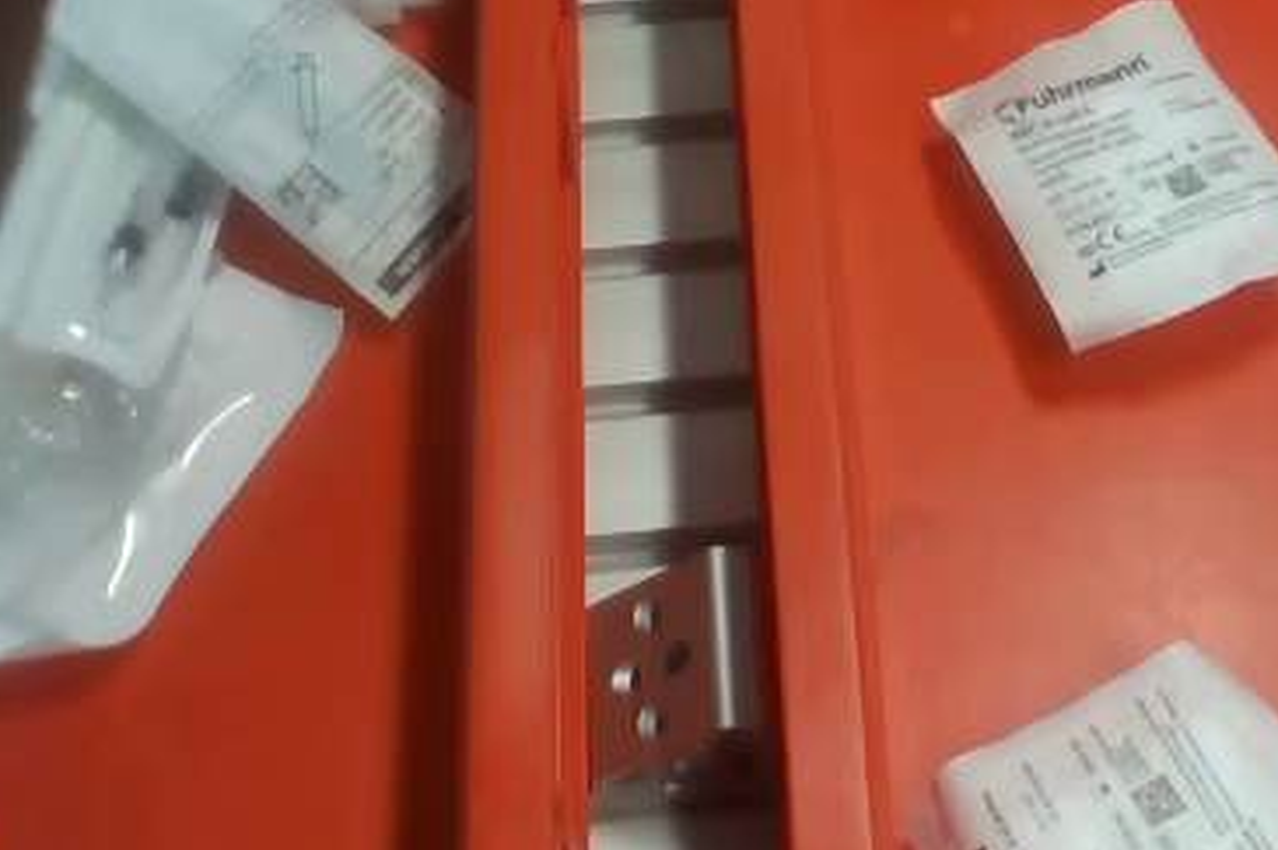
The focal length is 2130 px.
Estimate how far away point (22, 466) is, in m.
0.475
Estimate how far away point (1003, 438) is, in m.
0.510
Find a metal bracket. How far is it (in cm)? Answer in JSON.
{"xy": [674, 641], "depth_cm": 45.3}
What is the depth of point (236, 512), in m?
0.498
